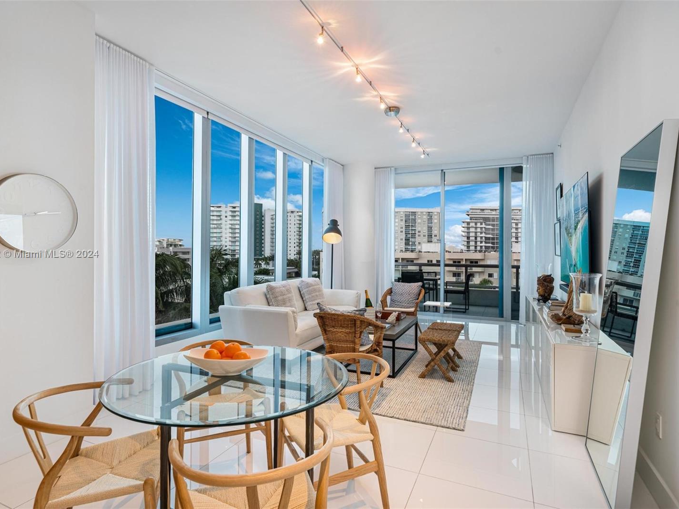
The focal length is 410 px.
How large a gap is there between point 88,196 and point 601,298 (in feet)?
12.4

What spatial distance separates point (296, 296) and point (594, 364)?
349 cm

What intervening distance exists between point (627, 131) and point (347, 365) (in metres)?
3.10

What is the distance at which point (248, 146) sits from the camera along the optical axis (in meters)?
5.42

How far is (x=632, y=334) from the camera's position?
2088 mm

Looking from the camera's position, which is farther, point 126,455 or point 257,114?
point 257,114

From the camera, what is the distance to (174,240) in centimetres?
452

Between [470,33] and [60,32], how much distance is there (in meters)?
2.92

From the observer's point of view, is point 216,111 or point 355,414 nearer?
point 355,414

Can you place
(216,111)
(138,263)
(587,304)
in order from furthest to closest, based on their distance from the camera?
(216,111), (138,263), (587,304)

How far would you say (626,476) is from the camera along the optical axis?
1.95 m

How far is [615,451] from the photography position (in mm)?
2077

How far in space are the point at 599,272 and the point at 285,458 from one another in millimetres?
2838

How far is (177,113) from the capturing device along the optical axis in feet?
15.5

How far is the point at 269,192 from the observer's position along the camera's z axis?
19.8 ft

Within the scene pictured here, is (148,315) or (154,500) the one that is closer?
(154,500)

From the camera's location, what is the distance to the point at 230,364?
1797 mm

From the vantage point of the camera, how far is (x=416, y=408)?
10.6ft

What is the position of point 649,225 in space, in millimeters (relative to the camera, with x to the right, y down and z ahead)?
(1545, -145, 2076)

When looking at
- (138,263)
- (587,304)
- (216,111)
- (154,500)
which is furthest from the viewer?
(216,111)

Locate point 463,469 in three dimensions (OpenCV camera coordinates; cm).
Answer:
(71, 124, 237)

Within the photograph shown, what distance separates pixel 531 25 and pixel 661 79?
117 cm

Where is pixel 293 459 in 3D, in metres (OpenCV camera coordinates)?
(-0.27, 1.22, 2.41)
